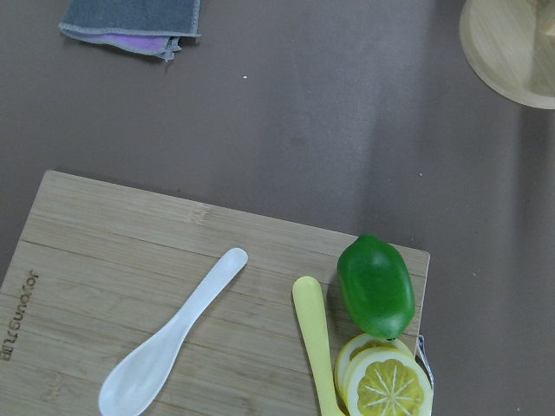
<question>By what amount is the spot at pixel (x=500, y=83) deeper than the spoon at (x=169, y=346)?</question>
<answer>56 mm.</answer>
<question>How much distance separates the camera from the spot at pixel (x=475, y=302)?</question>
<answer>318 mm.</answer>
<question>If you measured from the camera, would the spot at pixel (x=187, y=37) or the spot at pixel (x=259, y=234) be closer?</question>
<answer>The spot at pixel (x=259, y=234).</answer>
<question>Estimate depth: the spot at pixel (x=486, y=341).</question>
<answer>310 mm.</answer>
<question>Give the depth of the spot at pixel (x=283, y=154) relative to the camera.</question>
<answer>357 mm.</answer>
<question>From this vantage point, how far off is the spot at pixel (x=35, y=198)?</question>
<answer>342 mm.</answer>
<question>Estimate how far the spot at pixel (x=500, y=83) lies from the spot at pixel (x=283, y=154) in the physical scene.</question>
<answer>203 mm.</answer>
